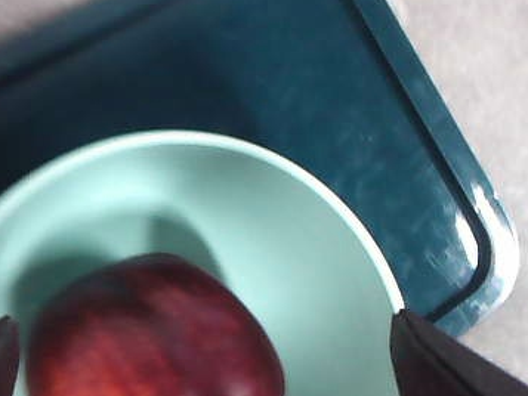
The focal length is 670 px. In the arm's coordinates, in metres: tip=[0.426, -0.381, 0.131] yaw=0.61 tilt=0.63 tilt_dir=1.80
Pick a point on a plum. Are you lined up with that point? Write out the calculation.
Plum: at (154, 384)
Going straight down, the gripper lands at: (166, 330)
Error right in the picture ≈ -0.003 m
Error up in the picture ≈ -0.013 m
Picture right, in the arm's axes = (cos(yaw), sin(yaw)) = (cos(0.61), sin(0.61)) = (0.820, 0.573)
Picture up, in the arm's axes = (-sin(yaw), cos(yaw)) = (-0.573, 0.820)
Move = error right × picture right + error up × picture up = -0.003 × (0.820, 0.573) + (-0.013) × (-0.573, 0.820) = (0.005, -0.012) m
New position = tip + move = (0.426, -0.381) + (0.005, -0.012) = (0.431, -0.393) m
Length of the move = √(0.005² + (-0.012)²) = 0.013 m
Lined up (within 0.02 m)? 0.013 < 0.02, so yes
